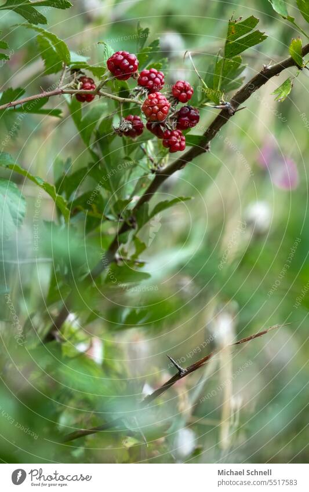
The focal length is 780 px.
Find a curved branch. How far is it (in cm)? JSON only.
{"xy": [166, 385], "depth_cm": 33.4}
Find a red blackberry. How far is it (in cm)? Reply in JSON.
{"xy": [122, 65], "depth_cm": 33.1}
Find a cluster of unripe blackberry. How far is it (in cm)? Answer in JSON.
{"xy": [152, 103], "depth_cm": 32.9}
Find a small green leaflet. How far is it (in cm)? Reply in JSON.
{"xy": [60, 54], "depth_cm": 34.3}
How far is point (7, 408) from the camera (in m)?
0.39
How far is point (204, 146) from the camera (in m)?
0.37
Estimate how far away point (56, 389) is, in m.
0.41
